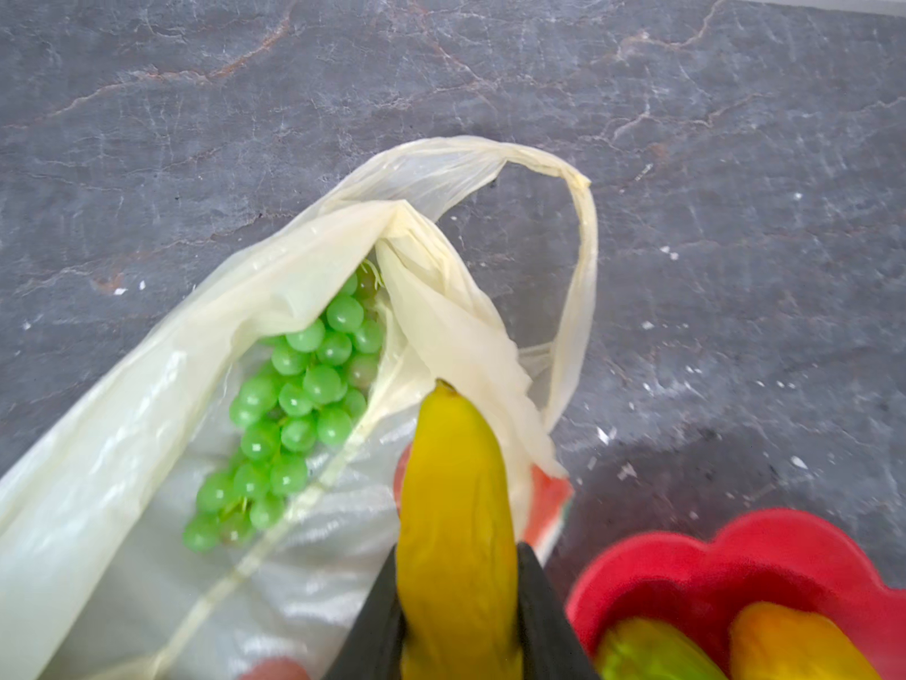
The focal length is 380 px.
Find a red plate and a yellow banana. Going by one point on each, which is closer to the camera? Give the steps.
Red plate: pixel (781, 558), depth ≈ 20.7 cm
Yellow banana: pixel (456, 542), depth ≈ 7.0 cm
Comparison: 7.0 < 20.7
Closer to the camera: yellow banana
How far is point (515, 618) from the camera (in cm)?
7.1
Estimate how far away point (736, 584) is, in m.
0.220
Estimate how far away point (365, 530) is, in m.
0.229
